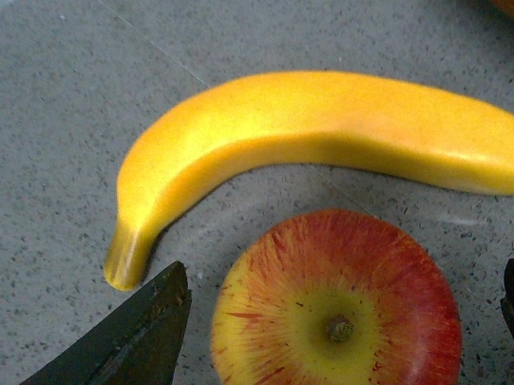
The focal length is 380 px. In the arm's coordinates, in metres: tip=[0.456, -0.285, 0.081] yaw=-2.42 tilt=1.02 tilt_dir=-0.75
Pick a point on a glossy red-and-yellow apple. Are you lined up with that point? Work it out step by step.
Glossy red-and-yellow apple: pixel (336, 314)
Where the gripper would land if lowered vertically: (336, 266)
Error right in the picture: about -0.001 m
Error up in the picture: about -0.013 m
Picture right, in the arm's axes = (cos(yaw), sin(yaw)) = (cos(-2.42), sin(-2.42)) = (-0.751, -0.661)
Picture up, in the arm's axes = (-sin(yaw), cos(yaw)) = (0.661, -0.751)
Move = error right * picture right + error up * picture up = -0.001 * (-0.751, -0.661) + (-0.013) * (0.661, -0.751) = (-0.008, 0.010) m
Goal = tip + move = (0.456, -0.285) + (-0.008, 0.010) = (0.448, -0.275) m
Distance to move = sqrt((-0.008)^2 + 0.010^2) = 0.013 m
Lined up (within 0.02 m)? 0.013 < 0.02, so yes
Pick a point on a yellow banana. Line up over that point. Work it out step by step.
Yellow banana: pixel (409, 130)
Where the gripper would land if lowered vertically: (336, 266)
Error right in the picture: about 0.028 m
Error up in the picture: about 0.061 m
Picture right, in the arm's axes = (cos(yaw), sin(yaw)) = (cos(-2.42), sin(-2.42)) = (-0.751, -0.661)
Picture up, in the arm's axes = (-sin(yaw), cos(yaw)) = (0.661, -0.751)
Move = error right * picture right + error up * picture up = 0.028 * (-0.751, -0.661) + 0.061 * (0.661, -0.751) = (0.019, -0.064) m
Goal = tip + move = (0.456, -0.285) + (0.019, -0.064) = (0.475, -0.349) m
Distance to move = sqrt(0.019^2 + (-0.064)^2) = 0.067 m
Lined up already (within 0.02 m)? 0.067 >= 0.02, so no
